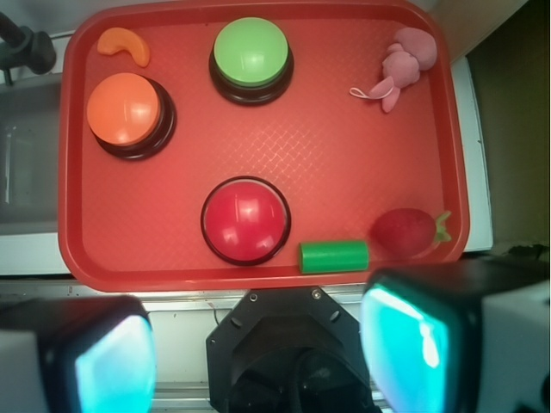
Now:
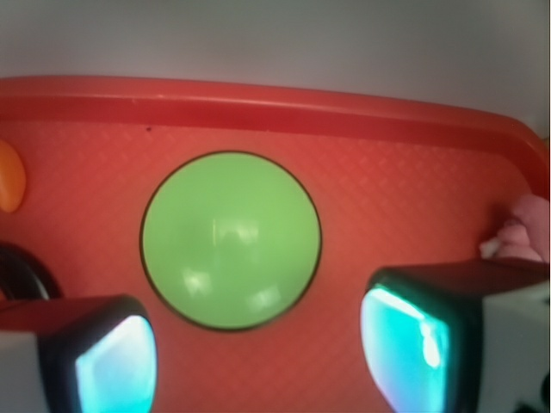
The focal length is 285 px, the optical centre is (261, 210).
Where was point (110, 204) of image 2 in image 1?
[192, 59]
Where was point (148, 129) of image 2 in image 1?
[206, 25]
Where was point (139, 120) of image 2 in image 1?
[202, 20]
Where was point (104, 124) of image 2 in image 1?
[185, 25]
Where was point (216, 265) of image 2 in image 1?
[244, 60]
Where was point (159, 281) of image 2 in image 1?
[221, 69]
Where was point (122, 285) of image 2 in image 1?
[200, 94]
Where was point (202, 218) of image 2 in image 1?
[237, 44]
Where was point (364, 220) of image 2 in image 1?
[316, 56]
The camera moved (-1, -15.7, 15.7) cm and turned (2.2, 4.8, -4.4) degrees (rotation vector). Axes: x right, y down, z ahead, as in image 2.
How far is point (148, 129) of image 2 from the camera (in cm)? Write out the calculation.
In image 1: (206, 25)
Lens distortion: too large to triangulate
Estimated depth ~ 15.4 cm
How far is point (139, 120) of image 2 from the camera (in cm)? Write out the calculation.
In image 1: (202, 20)
Lens distortion: too large to triangulate
Estimated depth ~ 15.0 cm
